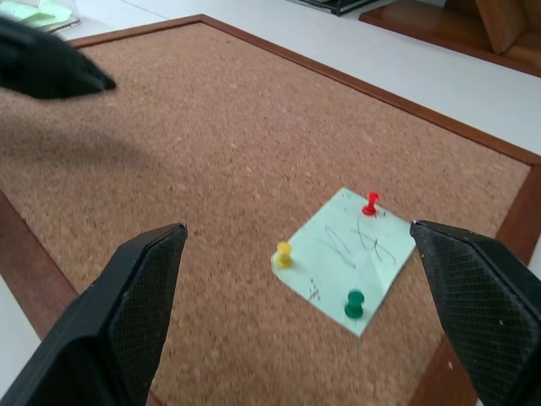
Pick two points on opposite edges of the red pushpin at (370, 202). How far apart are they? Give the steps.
Real size ≈ 1.4 cm
Edge pixels: (368, 216), (372, 191)
Size in pixels = sqrt((372 - 368)^2 + (216 - 191)^2) = 25 px
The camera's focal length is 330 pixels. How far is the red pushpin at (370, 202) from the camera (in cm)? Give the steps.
Depth = focal length * real size / size in pixels = 330 * 1.4 / 25 = 18.5 cm
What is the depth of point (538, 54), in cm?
41.2
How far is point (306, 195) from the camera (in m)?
0.190
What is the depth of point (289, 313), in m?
0.138
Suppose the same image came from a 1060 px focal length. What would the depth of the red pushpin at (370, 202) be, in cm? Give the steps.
Depth = focal length * real size / size in pixels = 1060 * 1.4 / 25 = 59.4 cm
